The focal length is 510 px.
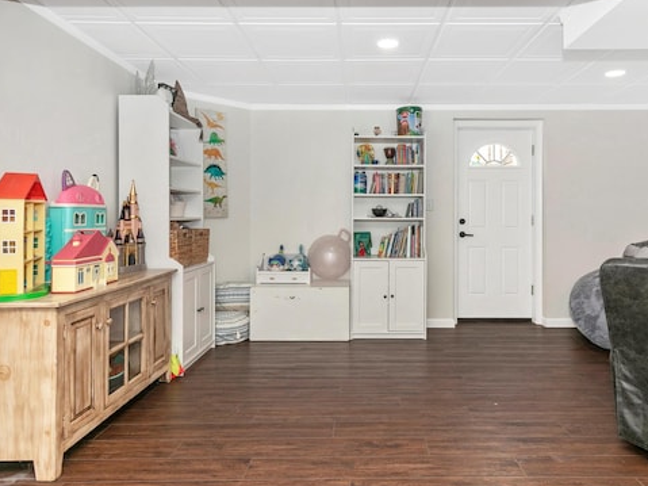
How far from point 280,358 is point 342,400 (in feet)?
3.48

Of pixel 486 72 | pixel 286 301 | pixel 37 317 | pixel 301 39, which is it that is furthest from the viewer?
pixel 286 301

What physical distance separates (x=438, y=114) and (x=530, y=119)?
0.96m

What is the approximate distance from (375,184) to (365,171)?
0.19 metres

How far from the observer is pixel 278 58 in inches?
143

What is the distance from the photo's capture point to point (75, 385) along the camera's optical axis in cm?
244

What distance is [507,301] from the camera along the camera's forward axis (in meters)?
5.35

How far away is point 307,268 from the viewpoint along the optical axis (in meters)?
4.88

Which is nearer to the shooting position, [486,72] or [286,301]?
[486,72]

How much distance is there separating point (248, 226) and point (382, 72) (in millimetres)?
2140

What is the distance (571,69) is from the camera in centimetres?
378

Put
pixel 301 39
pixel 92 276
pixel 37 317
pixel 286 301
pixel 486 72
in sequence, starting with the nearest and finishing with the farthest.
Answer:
1. pixel 37 317
2. pixel 92 276
3. pixel 301 39
4. pixel 486 72
5. pixel 286 301

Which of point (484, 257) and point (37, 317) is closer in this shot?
point (37, 317)

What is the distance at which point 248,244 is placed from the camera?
523 cm

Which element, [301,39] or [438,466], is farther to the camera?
[301,39]

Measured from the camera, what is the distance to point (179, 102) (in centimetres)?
394

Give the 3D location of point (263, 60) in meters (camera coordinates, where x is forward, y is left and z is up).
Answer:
(3.67, 0.44, 1.33)

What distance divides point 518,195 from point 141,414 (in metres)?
4.12

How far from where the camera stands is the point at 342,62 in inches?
145

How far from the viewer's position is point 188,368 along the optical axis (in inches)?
152

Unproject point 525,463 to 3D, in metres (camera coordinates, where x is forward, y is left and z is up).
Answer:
(2.34, -0.93, -1.01)

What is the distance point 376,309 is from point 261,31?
2697 millimetres

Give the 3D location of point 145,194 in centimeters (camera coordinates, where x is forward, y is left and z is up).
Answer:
(368, 126, 35)
